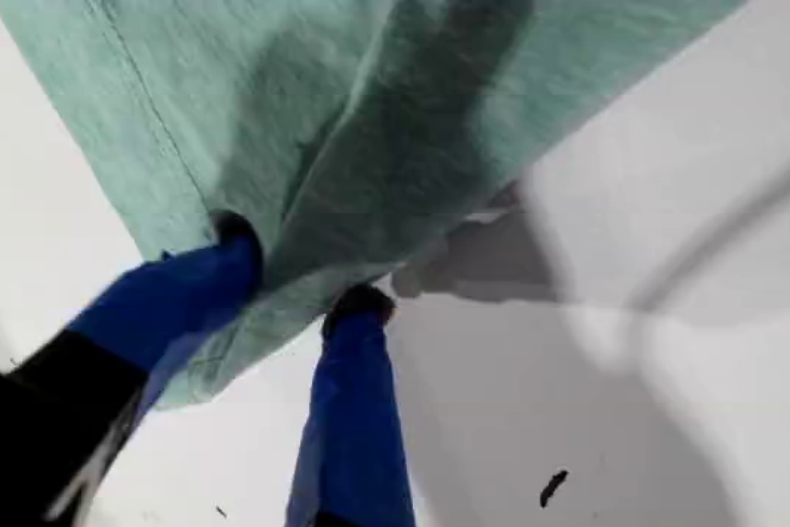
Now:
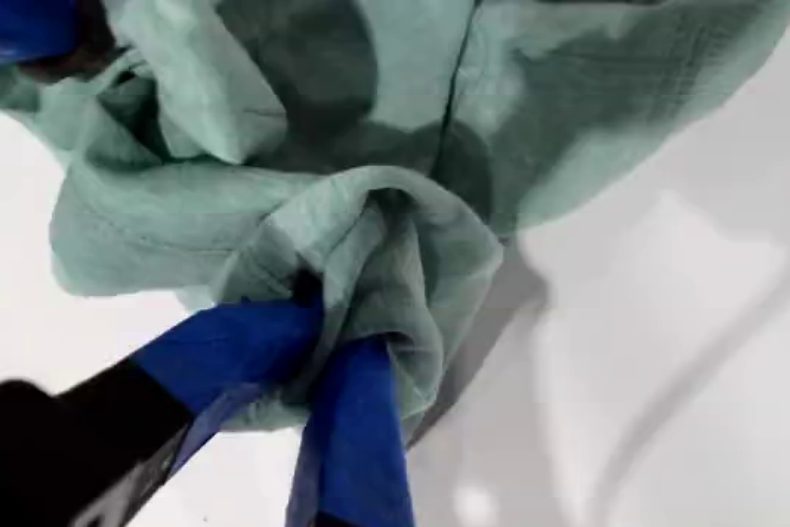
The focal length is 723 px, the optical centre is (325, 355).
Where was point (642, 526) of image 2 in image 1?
out of view
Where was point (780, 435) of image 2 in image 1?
out of view
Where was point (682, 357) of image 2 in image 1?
out of view
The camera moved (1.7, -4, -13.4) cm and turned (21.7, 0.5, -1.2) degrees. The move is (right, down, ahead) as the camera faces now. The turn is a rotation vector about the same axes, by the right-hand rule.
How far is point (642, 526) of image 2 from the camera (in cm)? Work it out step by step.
In image 1: out of view, so can't triangulate
Depth by eye ≈ 22.8 cm
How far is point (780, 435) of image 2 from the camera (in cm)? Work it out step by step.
In image 1: out of view, so can't triangulate
Depth by eye ≈ 20.9 cm
